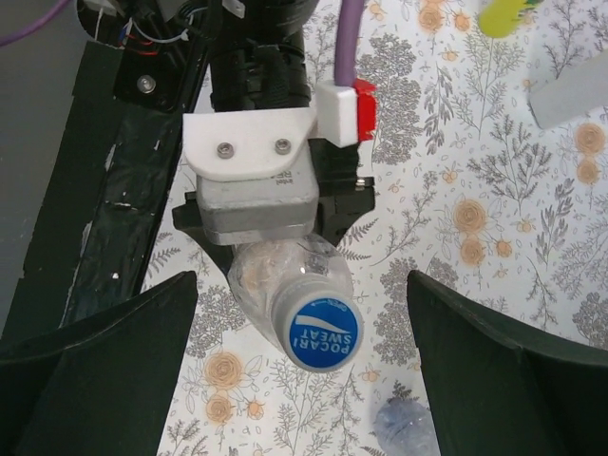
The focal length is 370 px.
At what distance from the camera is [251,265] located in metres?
0.17

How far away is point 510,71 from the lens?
1.453 ft

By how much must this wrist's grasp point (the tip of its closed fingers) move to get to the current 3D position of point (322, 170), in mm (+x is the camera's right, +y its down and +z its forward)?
(8, -41, -18)

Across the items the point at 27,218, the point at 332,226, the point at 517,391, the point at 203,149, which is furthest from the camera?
the point at 27,218

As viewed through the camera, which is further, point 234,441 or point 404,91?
point 404,91

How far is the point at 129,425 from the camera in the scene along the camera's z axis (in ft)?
0.30

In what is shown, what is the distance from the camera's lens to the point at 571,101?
38.8 cm

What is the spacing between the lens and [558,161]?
44.1cm

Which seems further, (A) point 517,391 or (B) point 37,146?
(B) point 37,146

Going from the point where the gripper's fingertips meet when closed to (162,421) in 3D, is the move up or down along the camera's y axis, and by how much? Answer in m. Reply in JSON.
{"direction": "down", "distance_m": 0.040}

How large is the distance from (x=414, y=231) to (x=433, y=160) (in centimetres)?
8.6

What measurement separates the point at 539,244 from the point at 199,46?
1.487ft

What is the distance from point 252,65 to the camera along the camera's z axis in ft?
0.64

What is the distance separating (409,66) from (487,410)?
1.407 ft

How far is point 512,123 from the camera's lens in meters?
0.44

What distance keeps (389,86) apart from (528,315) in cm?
31.1

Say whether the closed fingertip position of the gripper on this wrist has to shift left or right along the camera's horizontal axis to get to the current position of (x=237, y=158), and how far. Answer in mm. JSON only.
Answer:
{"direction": "left", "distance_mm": 21}

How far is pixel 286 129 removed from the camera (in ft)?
0.44

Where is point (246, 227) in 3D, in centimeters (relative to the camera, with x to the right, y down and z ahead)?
(-2.0, -0.2, 13.2)

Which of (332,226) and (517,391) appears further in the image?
(332,226)

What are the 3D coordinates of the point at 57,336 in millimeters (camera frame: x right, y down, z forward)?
(-55, 23, 82)

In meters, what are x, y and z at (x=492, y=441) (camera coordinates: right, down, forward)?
(0.041, 0.046, 0.081)

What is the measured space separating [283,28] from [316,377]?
350 millimetres

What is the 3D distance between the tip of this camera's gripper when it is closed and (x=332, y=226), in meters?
0.08

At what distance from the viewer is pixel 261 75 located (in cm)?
19.5

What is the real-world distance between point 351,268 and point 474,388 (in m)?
0.33

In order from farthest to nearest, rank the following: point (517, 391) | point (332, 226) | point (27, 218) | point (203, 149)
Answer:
point (27, 218) → point (332, 226) → point (203, 149) → point (517, 391)
